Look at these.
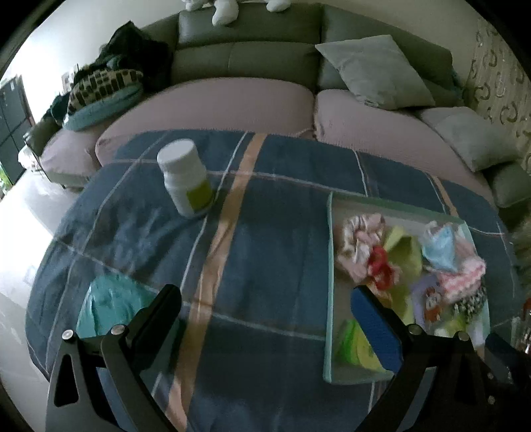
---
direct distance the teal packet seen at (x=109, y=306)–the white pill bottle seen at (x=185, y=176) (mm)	160
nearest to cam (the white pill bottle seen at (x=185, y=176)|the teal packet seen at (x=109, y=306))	teal packet
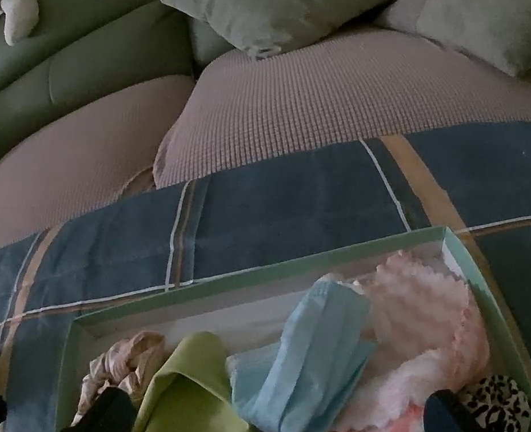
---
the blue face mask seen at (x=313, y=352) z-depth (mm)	148
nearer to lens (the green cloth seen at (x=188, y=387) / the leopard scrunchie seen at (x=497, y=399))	leopard scrunchie
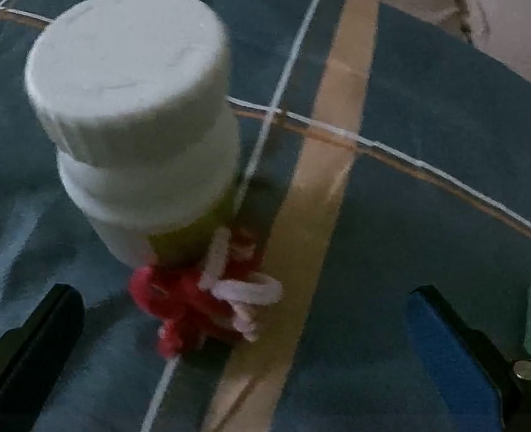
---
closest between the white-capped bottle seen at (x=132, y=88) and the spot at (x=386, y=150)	white-capped bottle seen at (x=132, y=88)
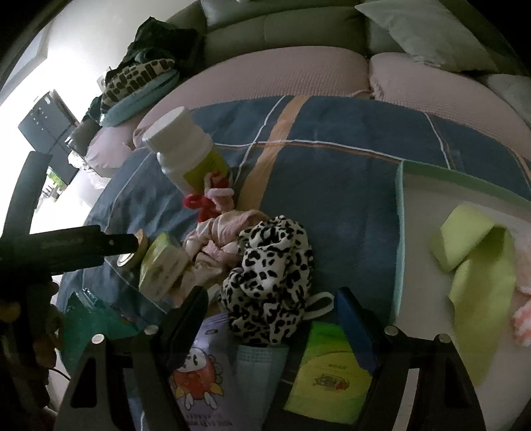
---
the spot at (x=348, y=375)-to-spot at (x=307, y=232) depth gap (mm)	70
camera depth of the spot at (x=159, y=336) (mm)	67
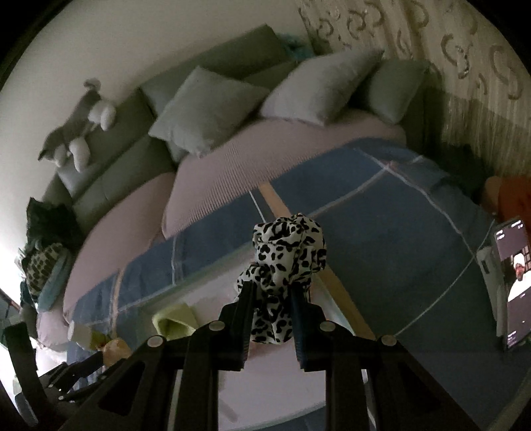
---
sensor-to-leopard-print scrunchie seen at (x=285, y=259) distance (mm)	115
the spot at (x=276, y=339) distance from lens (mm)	117
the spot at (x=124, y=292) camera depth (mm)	366
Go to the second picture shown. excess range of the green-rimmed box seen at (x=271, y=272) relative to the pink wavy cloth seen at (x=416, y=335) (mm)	42
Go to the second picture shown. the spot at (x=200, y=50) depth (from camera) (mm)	825
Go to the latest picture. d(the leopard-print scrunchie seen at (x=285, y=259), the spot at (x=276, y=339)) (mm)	54
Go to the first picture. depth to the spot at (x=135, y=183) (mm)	296
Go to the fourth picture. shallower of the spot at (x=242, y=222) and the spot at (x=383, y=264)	spot at (x=383, y=264)
